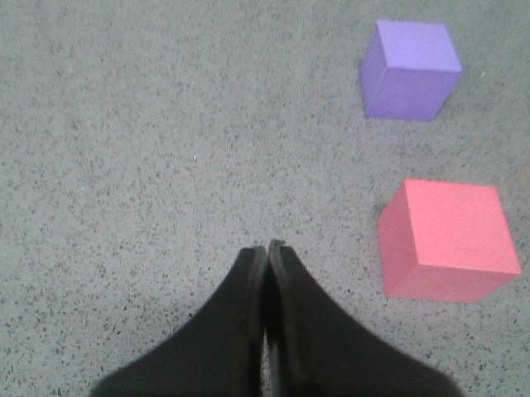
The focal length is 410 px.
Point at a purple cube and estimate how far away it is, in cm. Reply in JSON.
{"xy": [411, 69], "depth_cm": 32.1}
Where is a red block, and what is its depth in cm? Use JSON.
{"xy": [448, 250], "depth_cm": 23.3}
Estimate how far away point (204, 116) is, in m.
0.354
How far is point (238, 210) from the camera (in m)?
0.304
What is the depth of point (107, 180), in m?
0.311
